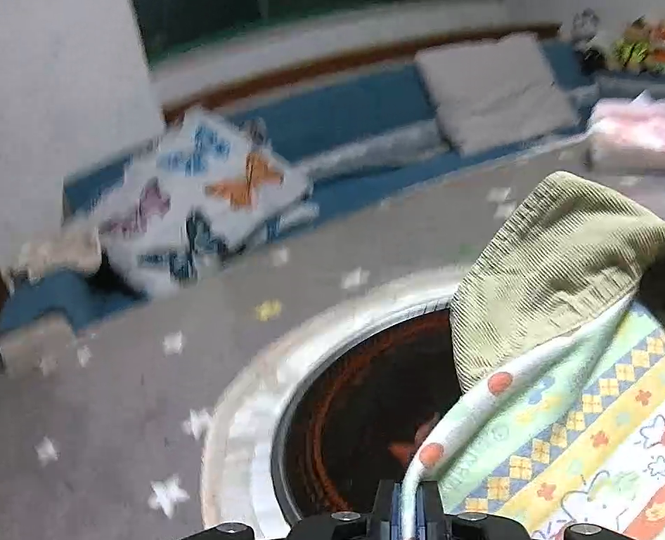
How far into the scene is the spot at x=453, y=92, counting from the camera in cm?
Answer: Around 188.8 centimetres.
Kindly provide the distance between the spot at x=334, y=8 and the spot at x=474, y=254. Use cm.
Answer: Around 255.5 centimetres.
i need the depth for the spot at x=217, y=308
Use cm.
Answer: Around 44.3 centimetres.
At what distance from the camera does the spot at x=365, y=137 appear in cm?
Answer: Around 192.2 centimetres.
What is the distance between the camera and the spot at x=224, y=300 in cm?
Answer: Around 45.5 centimetres.
So how far is the spot at x=217, y=308 from the spot at x=365, y=137 in cm?
Answer: Around 158.6 centimetres.
Of the spot at x=334, y=8 and the spot at x=410, y=314, which lies nearer to the camera?
Answer: The spot at x=410, y=314.
Give the depth of the spot at x=474, y=254 relative to the camera. Use cm.
Answer: Around 41.1 centimetres.
